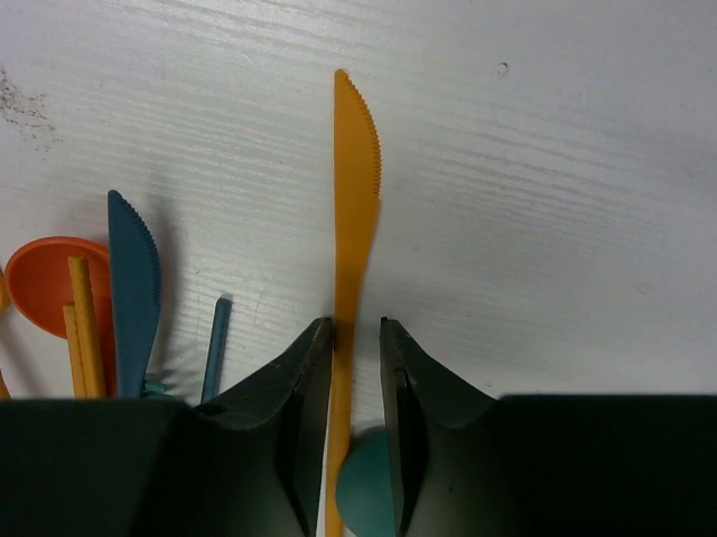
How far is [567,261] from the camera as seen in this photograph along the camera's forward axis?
0.139 m

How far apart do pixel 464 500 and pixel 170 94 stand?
0.127 meters

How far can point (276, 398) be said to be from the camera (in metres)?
0.079

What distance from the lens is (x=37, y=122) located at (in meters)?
0.128

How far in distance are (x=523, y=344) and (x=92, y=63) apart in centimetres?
15.8

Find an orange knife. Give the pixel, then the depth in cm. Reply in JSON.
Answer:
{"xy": [356, 168], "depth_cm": 13.1}

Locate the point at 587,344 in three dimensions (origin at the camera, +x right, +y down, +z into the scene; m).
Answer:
(0.079, 0.026, 0.149)

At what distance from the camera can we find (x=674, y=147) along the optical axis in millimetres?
127

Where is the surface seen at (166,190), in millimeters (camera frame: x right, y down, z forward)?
(-58, -23, 135)

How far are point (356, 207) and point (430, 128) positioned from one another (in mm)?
31

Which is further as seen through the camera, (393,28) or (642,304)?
(642,304)

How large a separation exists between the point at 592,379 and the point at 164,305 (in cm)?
15.0

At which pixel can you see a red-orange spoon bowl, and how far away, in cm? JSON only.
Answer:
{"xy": [45, 285], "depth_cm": 13.3}

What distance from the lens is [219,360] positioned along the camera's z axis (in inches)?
6.05

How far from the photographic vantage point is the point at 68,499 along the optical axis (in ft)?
0.098

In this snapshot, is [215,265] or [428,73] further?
[215,265]

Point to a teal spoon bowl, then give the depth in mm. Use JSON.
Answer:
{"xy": [369, 492], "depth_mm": 165}

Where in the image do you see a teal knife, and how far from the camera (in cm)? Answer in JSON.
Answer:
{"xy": [136, 281], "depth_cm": 13.2}

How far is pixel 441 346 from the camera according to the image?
15.1 centimetres

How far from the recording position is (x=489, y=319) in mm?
147
